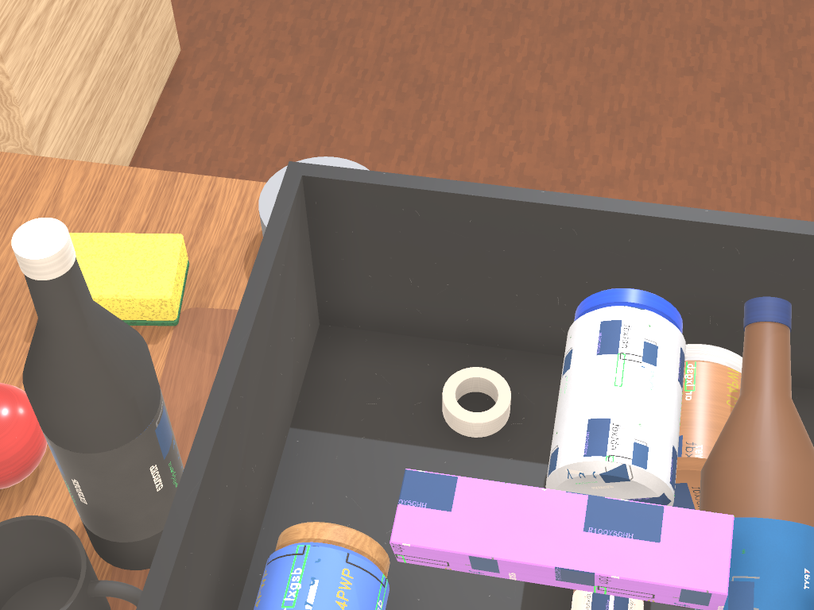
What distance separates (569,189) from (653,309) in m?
1.47

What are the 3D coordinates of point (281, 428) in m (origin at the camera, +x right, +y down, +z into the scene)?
(-0.091, 0.090, 0.921)

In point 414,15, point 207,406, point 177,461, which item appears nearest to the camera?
point 207,406

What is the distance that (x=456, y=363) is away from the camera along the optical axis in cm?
98.3

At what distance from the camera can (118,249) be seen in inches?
40.10

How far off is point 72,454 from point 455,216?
305 millimetres

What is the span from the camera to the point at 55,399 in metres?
0.73

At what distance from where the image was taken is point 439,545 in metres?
0.73

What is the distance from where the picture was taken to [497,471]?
0.92 metres

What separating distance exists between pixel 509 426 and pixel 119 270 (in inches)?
13.08

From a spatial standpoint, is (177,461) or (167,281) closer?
(177,461)

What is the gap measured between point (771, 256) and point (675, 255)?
0.06 meters

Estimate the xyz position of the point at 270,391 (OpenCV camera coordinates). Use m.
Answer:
(-0.094, 0.060, 0.870)

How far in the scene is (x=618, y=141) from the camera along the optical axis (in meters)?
2.35

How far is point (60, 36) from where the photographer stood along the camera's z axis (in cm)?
197.0

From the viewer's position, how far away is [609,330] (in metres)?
0.82

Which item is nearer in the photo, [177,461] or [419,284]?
[177,461]

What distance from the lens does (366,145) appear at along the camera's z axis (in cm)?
236.0

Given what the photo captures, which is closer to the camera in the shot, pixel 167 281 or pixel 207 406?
pixel 207 406

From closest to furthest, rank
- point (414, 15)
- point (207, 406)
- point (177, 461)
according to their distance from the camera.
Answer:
point (207, 406), point (177, 461), point (414, 15)

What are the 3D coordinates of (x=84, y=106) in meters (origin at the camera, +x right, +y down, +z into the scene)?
(-0.533, -0.328, 2.097)

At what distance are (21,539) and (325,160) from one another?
15.96 inches

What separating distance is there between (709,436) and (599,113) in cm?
164.5
